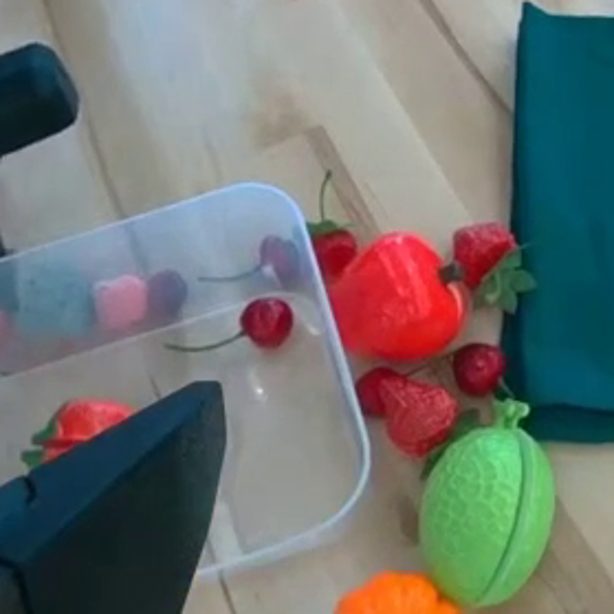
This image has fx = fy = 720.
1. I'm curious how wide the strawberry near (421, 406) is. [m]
About 0.029 m across.
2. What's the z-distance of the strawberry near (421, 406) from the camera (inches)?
I'd say 11.7 in.
